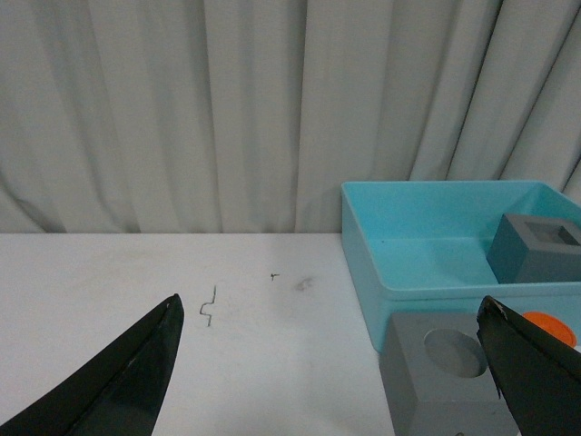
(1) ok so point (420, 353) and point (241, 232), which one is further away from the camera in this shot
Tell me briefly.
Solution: Point (241, 232) is further.
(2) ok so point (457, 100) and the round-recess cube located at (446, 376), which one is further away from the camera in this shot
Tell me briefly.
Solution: Point (457, 100) is further.
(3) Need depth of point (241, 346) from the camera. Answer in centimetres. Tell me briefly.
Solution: The depth is 40.5cm.
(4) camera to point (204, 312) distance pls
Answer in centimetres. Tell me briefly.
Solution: Maybe 44.8cm.
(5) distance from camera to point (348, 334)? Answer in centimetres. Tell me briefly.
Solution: I'd say 42.0cm.
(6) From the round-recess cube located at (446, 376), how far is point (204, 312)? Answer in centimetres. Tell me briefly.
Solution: Just about 28.2cm.
